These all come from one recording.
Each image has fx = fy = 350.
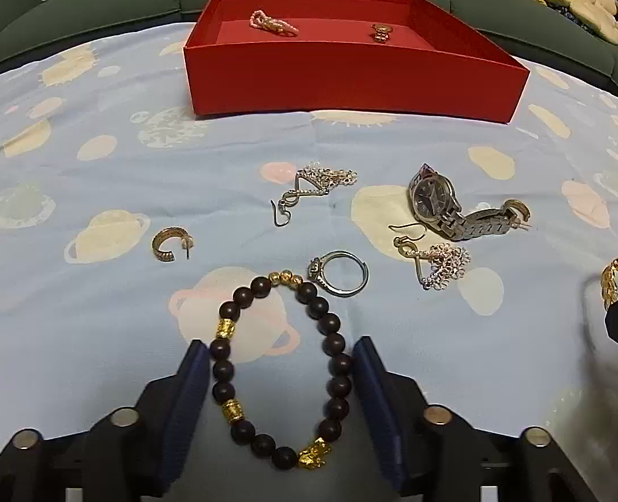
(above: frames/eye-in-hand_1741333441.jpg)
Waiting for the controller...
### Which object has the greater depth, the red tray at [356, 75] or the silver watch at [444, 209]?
the red tray

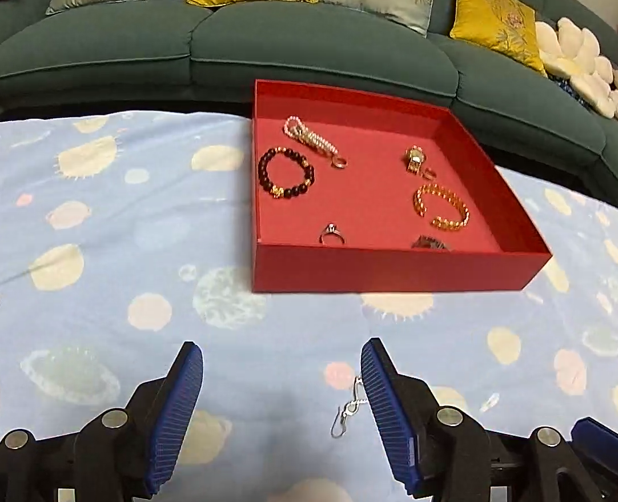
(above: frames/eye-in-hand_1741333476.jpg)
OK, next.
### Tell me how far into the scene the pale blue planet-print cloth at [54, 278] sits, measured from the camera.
207 mm

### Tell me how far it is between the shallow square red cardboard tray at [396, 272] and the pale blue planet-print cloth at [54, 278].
243 mm

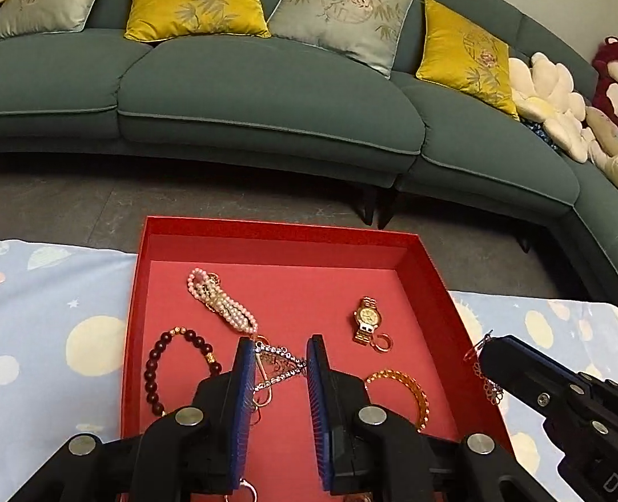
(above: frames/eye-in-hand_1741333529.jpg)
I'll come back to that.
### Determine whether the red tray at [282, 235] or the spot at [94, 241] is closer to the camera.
the red tray at [282, 235]

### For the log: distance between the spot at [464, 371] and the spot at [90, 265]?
314 mm

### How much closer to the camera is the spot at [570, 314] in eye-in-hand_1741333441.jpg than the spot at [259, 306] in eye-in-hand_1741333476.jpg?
91 mm

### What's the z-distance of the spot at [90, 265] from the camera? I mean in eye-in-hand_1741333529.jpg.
253 mm

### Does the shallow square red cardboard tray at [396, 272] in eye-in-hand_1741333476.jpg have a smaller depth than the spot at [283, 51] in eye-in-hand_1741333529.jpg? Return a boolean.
true

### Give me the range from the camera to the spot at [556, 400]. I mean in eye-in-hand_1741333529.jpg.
97 mm

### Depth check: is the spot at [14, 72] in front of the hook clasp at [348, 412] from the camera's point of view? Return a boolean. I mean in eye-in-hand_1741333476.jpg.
false

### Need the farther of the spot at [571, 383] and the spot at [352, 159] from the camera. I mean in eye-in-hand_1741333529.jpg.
the spot at [352, 159]

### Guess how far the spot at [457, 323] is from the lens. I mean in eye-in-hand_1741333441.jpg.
134 mm

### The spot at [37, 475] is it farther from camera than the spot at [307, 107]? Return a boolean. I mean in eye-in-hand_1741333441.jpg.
false

